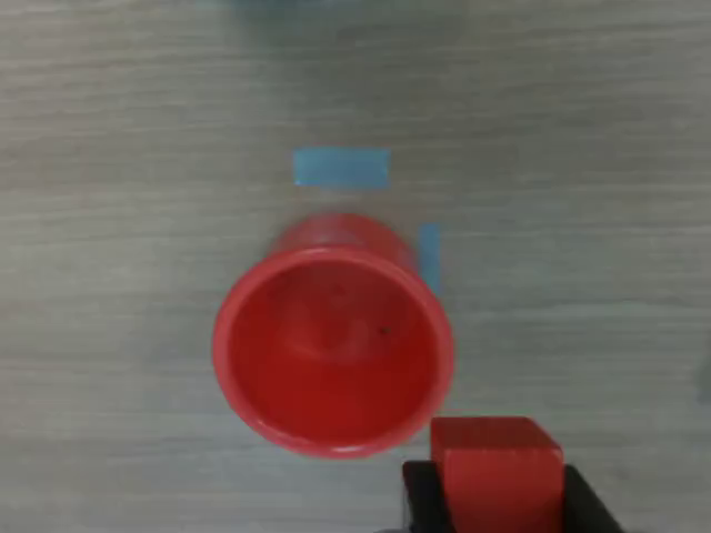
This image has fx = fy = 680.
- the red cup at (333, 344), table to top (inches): 3.0
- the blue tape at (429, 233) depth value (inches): 12.8
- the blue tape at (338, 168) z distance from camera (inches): 12.4
